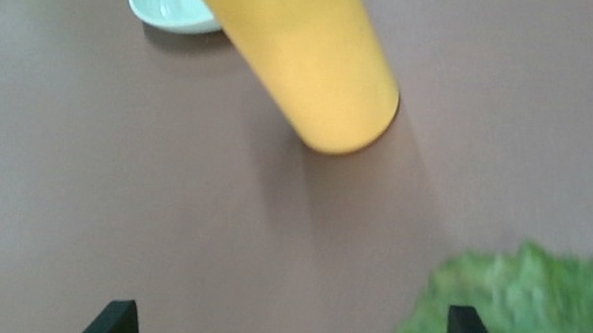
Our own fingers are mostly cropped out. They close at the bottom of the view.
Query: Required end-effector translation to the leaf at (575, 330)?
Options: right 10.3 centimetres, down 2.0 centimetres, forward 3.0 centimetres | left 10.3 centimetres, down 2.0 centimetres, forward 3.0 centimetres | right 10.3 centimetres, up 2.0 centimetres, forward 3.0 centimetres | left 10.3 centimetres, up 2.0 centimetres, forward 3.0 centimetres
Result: right 10.3 centimetres, down 2.0 centimetres, forward 3.0 centimetres
